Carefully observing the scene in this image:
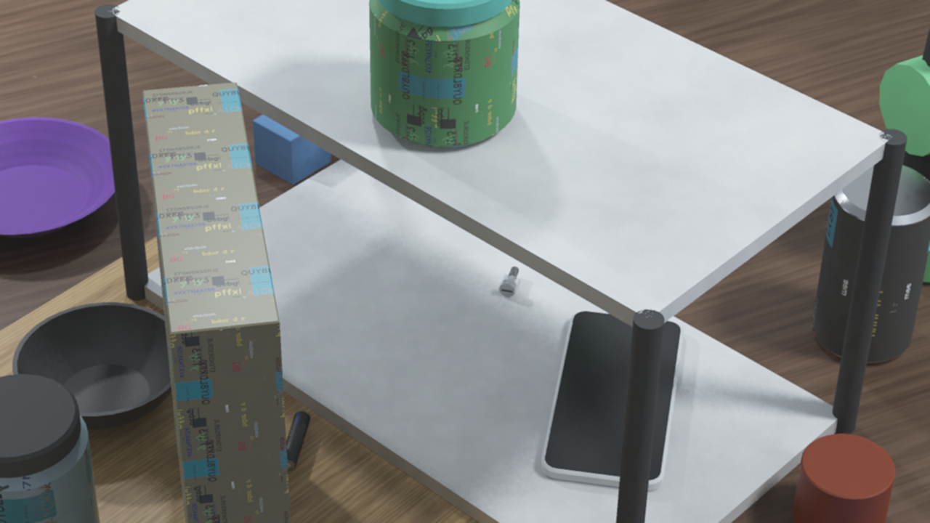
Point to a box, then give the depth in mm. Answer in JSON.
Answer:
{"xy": [217, 308], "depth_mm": 988}

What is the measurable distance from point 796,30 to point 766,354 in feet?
1.330

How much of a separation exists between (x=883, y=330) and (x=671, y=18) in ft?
1.446

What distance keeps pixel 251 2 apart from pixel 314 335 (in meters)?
0.226

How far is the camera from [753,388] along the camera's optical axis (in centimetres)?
133.2

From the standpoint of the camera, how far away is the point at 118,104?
1.309 m

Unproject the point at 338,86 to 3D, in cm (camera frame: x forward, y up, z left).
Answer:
(121.4, 10.2, 7.4)

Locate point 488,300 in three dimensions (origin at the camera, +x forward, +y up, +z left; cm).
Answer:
(139.7, -2.6, -1.6)

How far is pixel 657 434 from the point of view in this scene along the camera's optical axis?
4.218 ft

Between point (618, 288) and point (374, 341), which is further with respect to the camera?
point (374, 341)

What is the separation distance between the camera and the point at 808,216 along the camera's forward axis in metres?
1.494

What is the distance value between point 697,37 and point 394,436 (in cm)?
53.6

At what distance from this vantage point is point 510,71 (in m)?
1.155

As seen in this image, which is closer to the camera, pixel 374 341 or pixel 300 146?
pixel 374 341

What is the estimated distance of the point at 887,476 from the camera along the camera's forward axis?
4.006 feet

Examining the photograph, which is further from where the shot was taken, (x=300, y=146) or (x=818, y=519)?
(x=300, y=146)

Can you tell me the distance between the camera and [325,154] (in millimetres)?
1528

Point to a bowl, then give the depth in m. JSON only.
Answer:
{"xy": [102, 359], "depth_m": 1.352}

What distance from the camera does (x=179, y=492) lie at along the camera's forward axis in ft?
4.156
